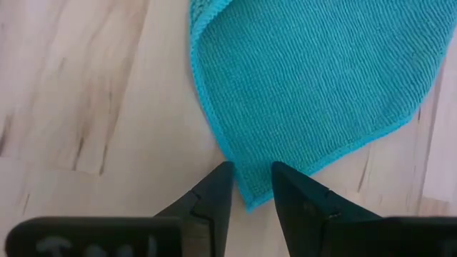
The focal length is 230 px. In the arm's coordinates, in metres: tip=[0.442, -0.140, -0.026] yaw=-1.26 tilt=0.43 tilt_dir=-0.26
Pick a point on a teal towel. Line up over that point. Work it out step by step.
Teal towel: at (315, 68)
Going straight down, the gripper lands at: (252, 169)
Offset right in the picture ≈ 0.024 m
Offset up in the picture ≈ 0.045 m
Picture right, in the arm's axes = (cos(yaw), sin(yaw)) = (cos(-1.26), sin(-1.26)) = (0.306, -0.952)
Picture up, in the arm's axes = (-sin(yaw), cos(yaw)) = (0.952, 0.306)
Move = offset right × picture right + offset up × picture up = 0.024 × (0.306, -0.952) + 0.045 × (0.952, 0.306) = (0.050, -0.009) m
Target = tip + move = (0.442, -0.140) + (0.050, -0.009) = (0.492, -0.149) m
Distance to move = √(0.050² + (-0.009)²) = 0.051 m
Lined up already (within 0.02 m)? 0.051 ≥ 0.02, so no
